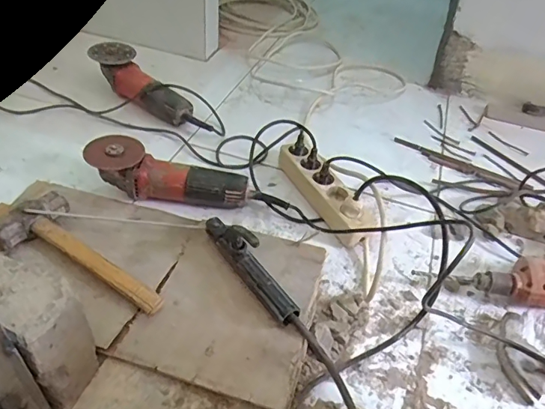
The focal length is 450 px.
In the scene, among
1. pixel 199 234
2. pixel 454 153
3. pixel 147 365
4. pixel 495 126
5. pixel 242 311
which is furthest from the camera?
pixel 495 126

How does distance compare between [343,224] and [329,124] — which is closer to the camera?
[343,224]

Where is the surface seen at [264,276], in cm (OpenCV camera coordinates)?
(-1.0, 9.5, 59.1)

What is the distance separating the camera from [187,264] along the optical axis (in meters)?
0.647

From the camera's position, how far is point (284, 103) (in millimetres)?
1053

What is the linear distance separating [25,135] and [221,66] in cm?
48.8

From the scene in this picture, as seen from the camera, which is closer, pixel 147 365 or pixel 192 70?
pixel 147 365

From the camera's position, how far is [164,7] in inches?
44.63

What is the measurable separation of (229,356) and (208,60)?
0.864 metres

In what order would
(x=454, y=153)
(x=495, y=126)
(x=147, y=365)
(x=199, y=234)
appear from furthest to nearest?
(x=495, y=126), (x=454, y=153), (x=199, y=234), (x=147, y=365)

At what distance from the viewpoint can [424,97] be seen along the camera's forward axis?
112.6 cm

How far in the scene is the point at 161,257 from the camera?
0.657 metres

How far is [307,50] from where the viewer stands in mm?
1240

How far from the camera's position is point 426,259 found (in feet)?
2.384

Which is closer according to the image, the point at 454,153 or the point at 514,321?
the point at 514,321

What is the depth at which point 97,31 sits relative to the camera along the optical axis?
1.209m

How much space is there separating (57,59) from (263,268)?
0.833m

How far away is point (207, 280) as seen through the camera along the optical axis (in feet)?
2.057

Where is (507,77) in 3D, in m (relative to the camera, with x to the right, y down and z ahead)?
(0.600, -0.325, 1.150)

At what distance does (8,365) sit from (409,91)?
3.398ft

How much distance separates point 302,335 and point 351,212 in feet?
0.789

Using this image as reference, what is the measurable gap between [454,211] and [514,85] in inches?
21.79

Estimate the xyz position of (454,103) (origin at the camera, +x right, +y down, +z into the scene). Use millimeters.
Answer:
(454, -251, 1119)
